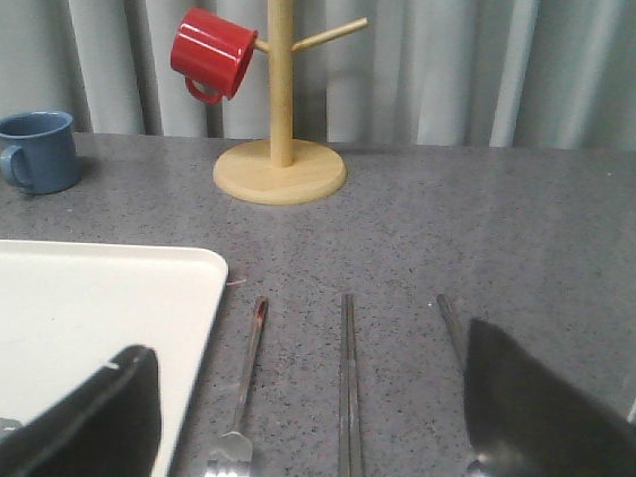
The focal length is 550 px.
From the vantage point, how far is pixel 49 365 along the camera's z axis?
373 mm

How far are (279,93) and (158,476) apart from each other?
1.292 ft

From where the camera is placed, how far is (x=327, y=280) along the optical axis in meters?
0.462

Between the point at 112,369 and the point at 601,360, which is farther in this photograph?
the point at 601,360

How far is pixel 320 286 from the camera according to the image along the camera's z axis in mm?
456

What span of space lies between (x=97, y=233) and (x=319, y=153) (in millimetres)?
263

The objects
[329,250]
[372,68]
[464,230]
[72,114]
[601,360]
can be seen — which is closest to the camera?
[601,360]

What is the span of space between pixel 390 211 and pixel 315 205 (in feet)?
0.249

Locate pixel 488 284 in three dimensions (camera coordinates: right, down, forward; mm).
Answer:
(140, 38, 464)

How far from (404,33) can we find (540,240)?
0.290m

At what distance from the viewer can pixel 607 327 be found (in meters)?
0.423

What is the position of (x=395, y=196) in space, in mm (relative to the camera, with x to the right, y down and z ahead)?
(82, -45, 589)

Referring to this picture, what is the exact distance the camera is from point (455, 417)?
34.9cm

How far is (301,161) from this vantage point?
62.9 centimetres

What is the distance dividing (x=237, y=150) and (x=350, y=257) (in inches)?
9.14

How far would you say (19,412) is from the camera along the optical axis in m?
0.342

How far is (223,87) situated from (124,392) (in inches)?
19.55

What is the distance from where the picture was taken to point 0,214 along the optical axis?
0.538 m

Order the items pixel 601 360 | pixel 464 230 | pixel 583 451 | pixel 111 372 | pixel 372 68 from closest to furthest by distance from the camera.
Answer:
pixel 583 451
pixel 111 372
pixel 601 360
pixel 464 230
pixel 372 68

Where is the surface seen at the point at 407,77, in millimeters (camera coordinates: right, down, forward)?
(108, -195, 675)

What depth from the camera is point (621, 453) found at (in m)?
0.073

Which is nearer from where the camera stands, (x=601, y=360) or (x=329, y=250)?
(x=601, y=360)
